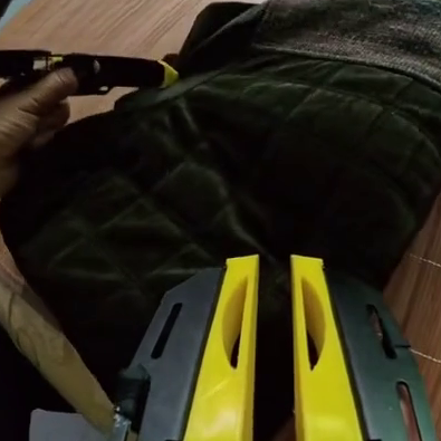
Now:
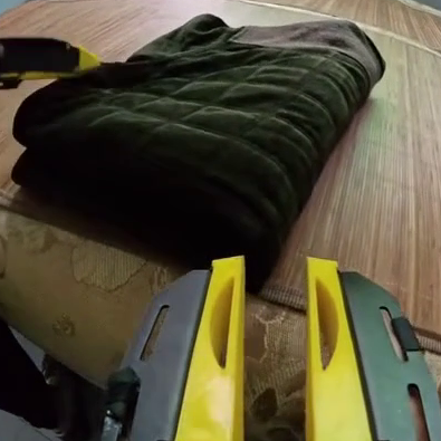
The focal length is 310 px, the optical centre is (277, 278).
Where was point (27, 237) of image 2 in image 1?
[50, 338]
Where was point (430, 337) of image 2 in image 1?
out of view
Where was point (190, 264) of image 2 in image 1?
hidden
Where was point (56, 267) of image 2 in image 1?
[80, 379]
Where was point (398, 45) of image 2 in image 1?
out of view
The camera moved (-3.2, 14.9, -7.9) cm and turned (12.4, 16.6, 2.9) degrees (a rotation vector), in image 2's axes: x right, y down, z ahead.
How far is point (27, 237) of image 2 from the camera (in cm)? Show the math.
Match in image 1: (50, 338)
Lens distortion: too large to triangulate
Depth ≈ 23.2 cm
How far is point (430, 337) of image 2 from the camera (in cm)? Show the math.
Match in image 1: out of view, so can't triangulate
Depth ≈ 22.7 cm
